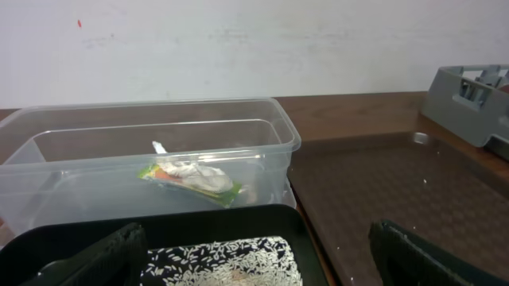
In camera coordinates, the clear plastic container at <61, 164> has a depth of 220 millimetres.
